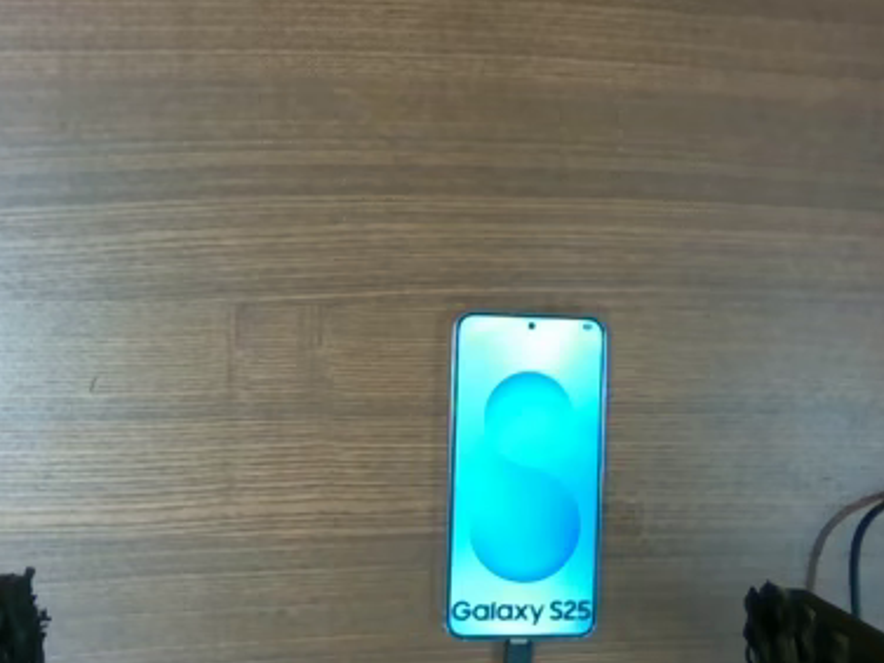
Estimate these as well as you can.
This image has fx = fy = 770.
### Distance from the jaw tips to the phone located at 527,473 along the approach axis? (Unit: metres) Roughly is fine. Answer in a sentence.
The approach depth from the fingertips to the phone located at 527,473 is about 0.22 metres.

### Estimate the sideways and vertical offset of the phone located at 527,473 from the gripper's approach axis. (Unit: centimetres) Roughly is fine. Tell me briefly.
It's 5 centimetres right and 13 centimetres down.

